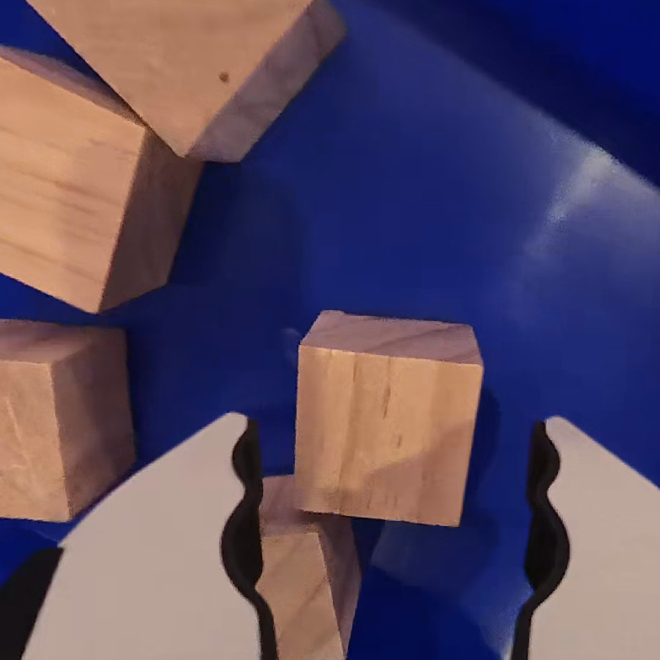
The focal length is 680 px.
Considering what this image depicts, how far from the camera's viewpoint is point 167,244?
17.4 centimetres

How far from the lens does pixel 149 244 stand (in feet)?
0.535

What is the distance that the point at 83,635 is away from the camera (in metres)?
0.076

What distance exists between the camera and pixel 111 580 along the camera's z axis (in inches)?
3.32

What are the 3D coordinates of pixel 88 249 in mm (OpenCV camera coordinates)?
(-47, -14, 147)

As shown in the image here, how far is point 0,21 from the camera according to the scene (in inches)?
7.11

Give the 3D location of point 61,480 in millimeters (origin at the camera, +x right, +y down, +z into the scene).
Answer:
(-61, 36, 158)

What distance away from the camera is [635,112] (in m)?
0.161

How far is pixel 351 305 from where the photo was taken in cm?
18.1

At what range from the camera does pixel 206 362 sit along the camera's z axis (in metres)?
0.190

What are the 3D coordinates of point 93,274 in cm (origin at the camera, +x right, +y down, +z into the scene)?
(-4.7, -0.9, 14.8)

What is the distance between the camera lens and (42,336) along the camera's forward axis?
178 millimetres
